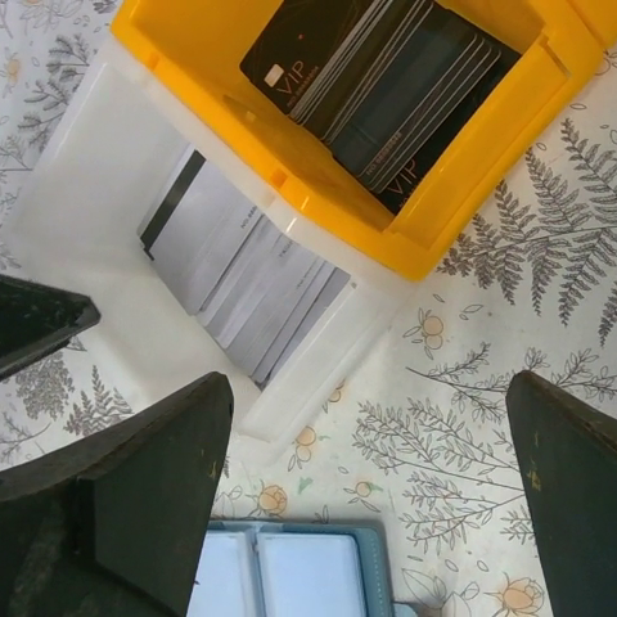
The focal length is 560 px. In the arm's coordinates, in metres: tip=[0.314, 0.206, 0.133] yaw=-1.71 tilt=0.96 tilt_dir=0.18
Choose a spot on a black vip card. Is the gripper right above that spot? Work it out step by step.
Black vip card: at (311, 25)
Spot straight below the gripper: (481, 357)
Gap right in the picture ≈ -0.086 m
Gap up in the picture ≈ 0.174 m
Picture right, in the arm's axes = (cos(yaw), sin(yaw)) = (cos(-1.71), sin(-1.71)) = (-0.139, -0.990)
Picture up, in the arm's axes = (-sin(yaw), cos(yaw)) = (0.990, -0.139)
Move = gap right × picture right + gap up × picture up = -0.086 × (-0.139, -0.990) + 0.174 × (0.990, -0.139) = (0.184, 0.061) m
Goal = tip + move = (0.314, 0.206) + (0.184, 0.061) = (0.498, 0.267) m
Distance to move = √(0.184² + 0.061²) = 0.194 m
Lined up (within 0.02 m)? 0.194 ≥ 0.02, so no
